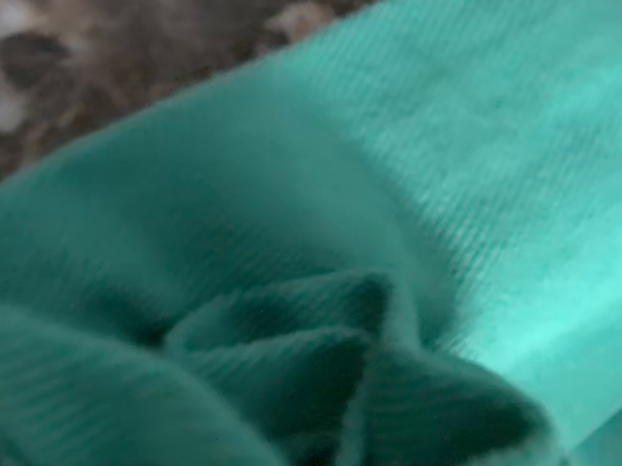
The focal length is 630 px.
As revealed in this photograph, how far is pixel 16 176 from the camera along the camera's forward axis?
0.08 m

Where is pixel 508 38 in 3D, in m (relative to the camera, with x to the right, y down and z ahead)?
(0.033, -0.030, 0.116)

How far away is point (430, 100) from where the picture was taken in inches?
4.34

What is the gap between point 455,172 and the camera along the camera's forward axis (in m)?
0.11

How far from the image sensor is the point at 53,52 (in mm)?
83

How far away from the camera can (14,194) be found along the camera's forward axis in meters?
0.08

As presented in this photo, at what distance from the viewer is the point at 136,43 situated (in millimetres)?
89

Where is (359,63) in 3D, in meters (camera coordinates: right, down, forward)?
(0.007, -0.025, 0.106)

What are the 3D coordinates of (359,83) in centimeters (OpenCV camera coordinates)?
(0.7, -2.2, 10.6)

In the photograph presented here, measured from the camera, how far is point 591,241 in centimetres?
12.0

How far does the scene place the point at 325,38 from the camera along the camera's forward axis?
10.4 cm

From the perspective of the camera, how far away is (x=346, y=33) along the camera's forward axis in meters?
0.10
